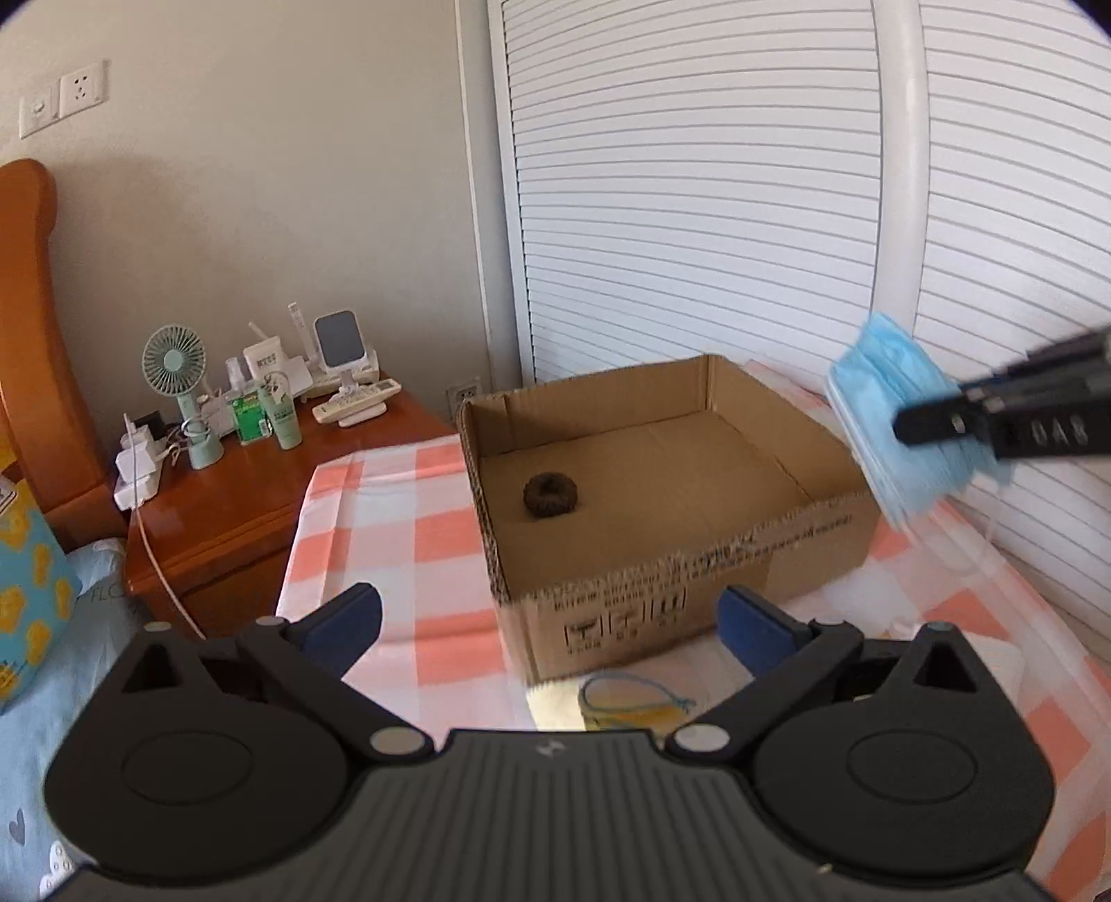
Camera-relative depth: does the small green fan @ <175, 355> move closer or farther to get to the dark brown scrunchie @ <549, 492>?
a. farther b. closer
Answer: b
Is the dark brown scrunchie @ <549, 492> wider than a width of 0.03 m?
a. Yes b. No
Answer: a
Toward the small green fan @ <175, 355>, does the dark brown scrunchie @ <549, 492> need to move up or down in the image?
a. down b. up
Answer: b
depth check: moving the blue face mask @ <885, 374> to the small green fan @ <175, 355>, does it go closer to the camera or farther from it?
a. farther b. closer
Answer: a
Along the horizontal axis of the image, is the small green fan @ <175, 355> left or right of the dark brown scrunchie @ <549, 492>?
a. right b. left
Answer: b
